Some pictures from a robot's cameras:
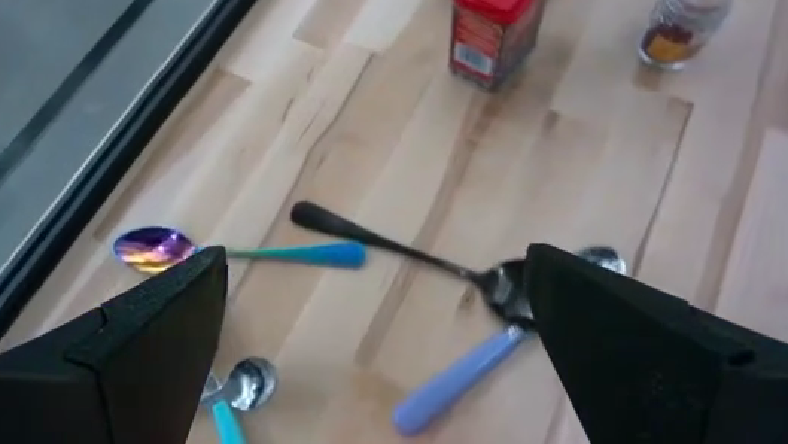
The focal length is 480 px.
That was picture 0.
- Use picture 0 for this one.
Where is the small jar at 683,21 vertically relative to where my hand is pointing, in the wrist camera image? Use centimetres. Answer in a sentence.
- That's 4.7 centimetres up, gripper frame.
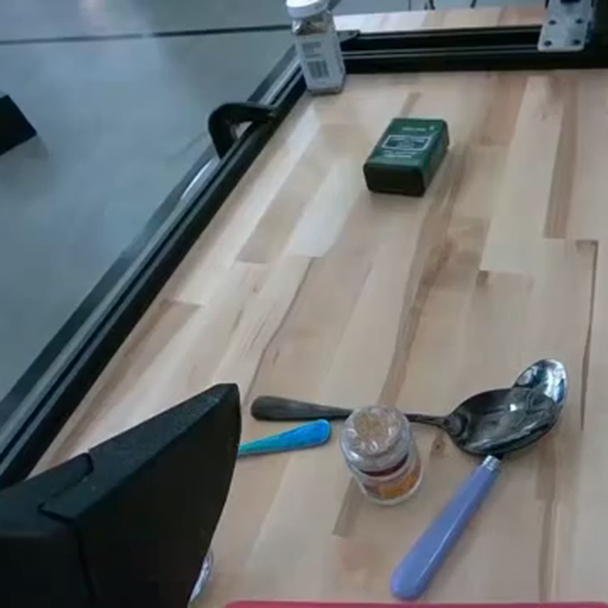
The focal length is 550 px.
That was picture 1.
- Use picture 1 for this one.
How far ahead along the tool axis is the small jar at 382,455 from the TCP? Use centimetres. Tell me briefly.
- Close to 14.7 centimetres.
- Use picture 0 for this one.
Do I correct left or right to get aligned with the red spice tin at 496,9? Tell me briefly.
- Right!
